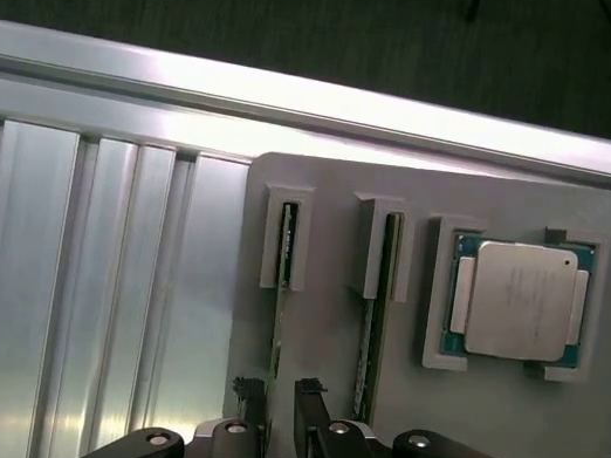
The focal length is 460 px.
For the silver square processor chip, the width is 3.8 centimetres.
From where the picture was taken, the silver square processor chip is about 16.9 centimetres away.
